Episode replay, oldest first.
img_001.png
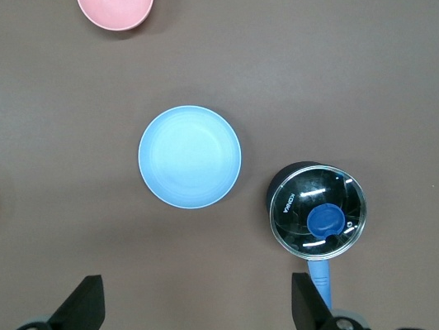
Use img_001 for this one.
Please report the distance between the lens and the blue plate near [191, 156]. Around 639 millimeters.
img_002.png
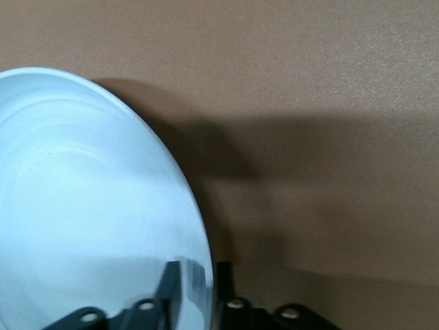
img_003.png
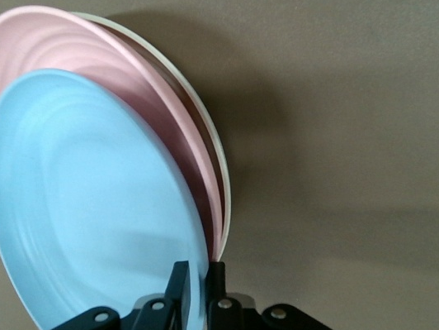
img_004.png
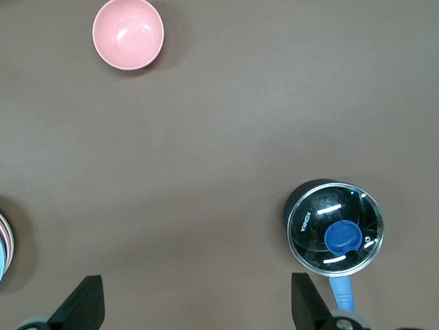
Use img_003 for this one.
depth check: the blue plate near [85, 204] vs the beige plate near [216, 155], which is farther The blue plate is the more distant one.
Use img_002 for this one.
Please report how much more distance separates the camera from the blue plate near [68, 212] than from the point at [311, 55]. 51 millimeters farther.
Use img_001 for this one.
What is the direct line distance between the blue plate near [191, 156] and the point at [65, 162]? Best guess: 259 millimeters.
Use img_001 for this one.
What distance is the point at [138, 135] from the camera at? I'd estimate 639 millimeters.
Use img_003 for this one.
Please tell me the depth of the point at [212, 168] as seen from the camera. Looks like 158 millimeters.
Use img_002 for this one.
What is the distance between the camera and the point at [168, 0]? The camera is 156 millimeters from the point at [168, 0].
